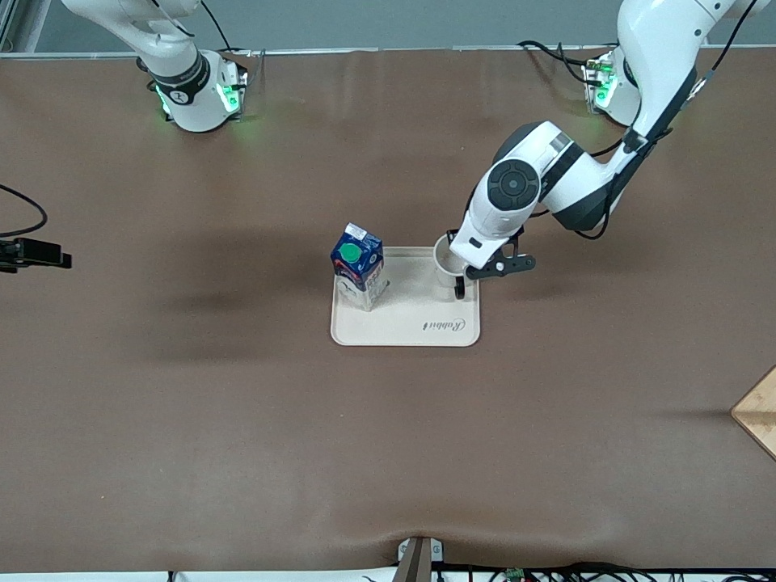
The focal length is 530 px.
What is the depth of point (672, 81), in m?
0.650
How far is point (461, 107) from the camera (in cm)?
128.3
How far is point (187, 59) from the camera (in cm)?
111.1
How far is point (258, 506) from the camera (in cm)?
98.9
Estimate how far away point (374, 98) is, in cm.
129.4
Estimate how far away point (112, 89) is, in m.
1.333
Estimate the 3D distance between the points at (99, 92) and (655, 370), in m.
1.452
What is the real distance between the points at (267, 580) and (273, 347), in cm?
42.8
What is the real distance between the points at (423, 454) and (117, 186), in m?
0.924
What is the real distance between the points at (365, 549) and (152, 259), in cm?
75.5
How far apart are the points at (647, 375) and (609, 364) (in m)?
0.077
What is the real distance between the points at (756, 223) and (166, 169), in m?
1.344
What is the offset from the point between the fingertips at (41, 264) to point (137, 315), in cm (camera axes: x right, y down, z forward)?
-3.5, 9.1, 34.1
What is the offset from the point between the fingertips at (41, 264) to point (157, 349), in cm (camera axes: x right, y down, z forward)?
1.4, 16.0, 32.4
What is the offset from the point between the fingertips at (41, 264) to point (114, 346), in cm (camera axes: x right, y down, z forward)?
-7.3, 15.3, 32.1
